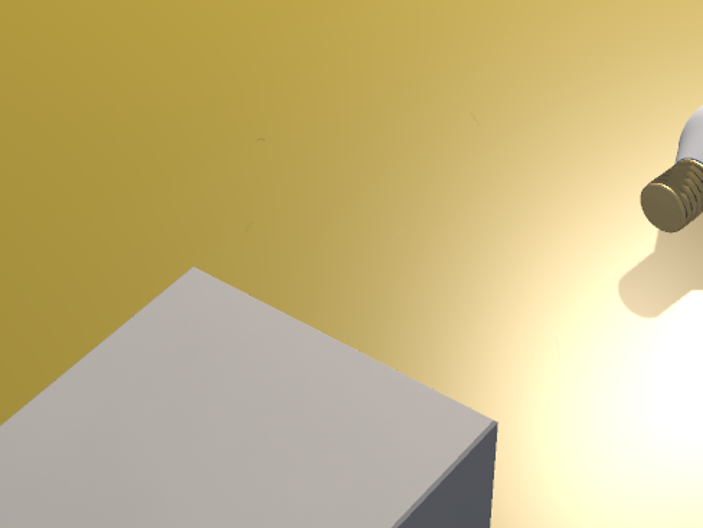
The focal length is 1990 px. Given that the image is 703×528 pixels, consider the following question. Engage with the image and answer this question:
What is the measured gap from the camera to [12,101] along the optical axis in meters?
0.658

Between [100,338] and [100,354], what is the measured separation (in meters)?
0.106

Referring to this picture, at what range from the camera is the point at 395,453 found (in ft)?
1.453

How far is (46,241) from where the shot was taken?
60.4cm

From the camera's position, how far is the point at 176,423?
17.70 inches

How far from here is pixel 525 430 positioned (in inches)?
21.45

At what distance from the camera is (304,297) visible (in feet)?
1.920

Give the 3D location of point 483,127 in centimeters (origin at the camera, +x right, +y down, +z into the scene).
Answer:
(4.3, -4.4, 64.8)

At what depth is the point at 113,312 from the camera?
580mm

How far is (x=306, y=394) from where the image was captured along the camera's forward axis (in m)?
0.457

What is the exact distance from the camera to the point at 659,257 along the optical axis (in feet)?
1.968

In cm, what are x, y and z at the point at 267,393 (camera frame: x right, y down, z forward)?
(-1.9, 3.0, 45.7)

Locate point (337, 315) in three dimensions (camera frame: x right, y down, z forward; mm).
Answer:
(-4, 15, 580)
